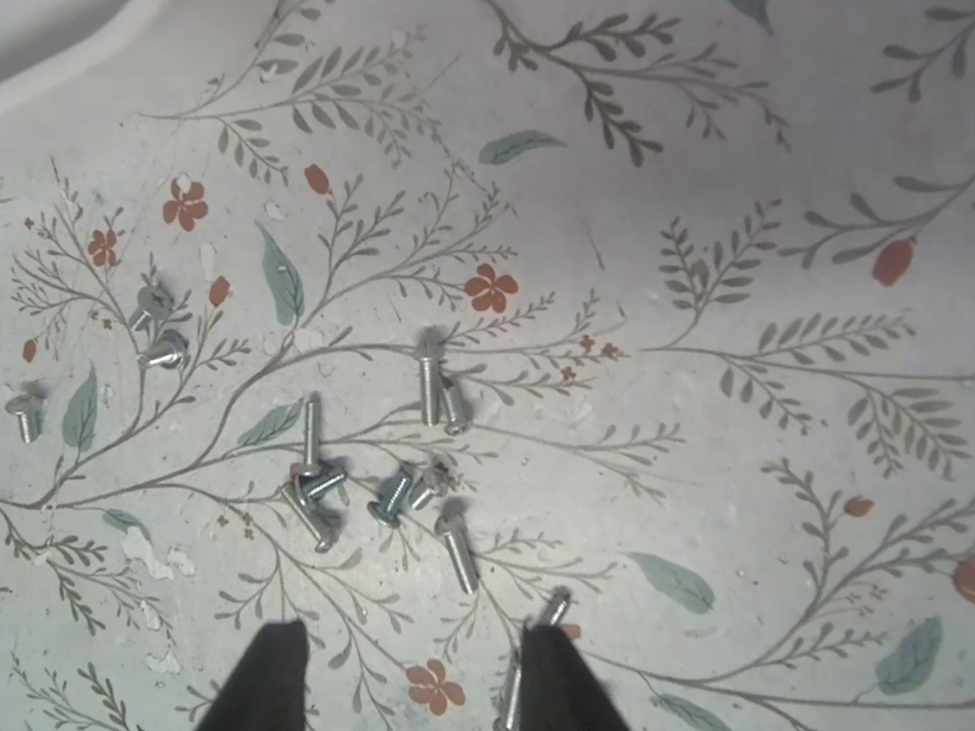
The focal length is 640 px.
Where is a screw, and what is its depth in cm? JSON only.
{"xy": [451, 528], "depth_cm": 19.4}
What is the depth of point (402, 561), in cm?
20.8
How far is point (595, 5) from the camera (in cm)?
17.4
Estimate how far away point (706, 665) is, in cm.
18.5
